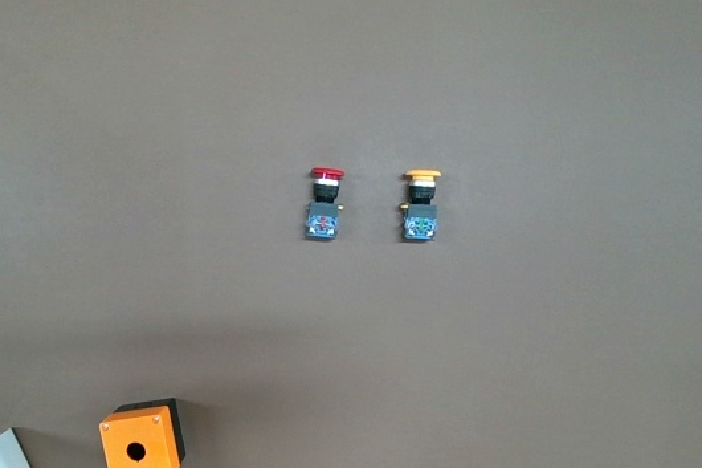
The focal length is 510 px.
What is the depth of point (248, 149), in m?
0.591
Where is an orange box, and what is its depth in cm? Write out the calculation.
Pixel: (141, 435)
Edge pixels: (103, 450), (181, 436)
Apparent size = √((181 − 103)² + (450 − 436)²) = 79 px
True size ≈ 8.7 cm
Depth = focal length × true size / apparent size = 510 × 8.7 / 79 = 56.2 cm
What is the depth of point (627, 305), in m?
0.601
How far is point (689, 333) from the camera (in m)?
0.603
